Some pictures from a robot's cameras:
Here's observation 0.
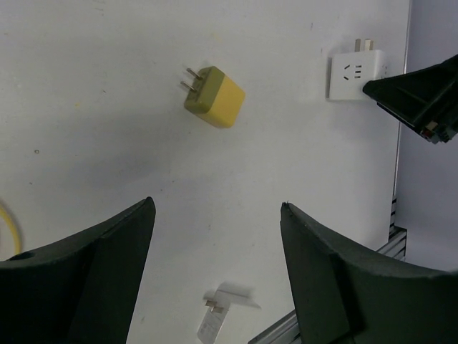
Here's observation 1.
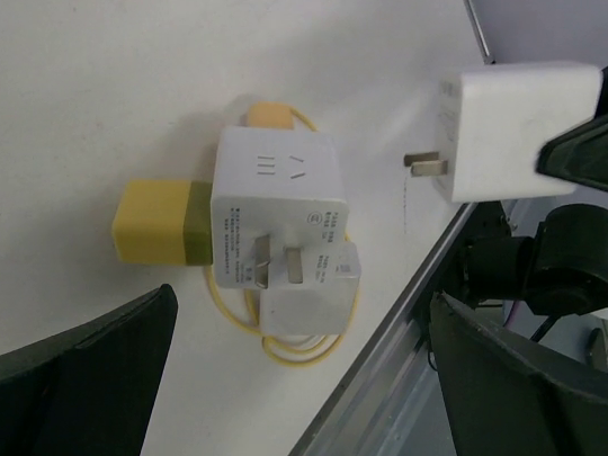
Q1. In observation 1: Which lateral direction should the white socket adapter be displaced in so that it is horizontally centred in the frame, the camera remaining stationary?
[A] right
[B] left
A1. B

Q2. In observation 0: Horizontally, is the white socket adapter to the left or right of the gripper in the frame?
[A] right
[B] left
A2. A

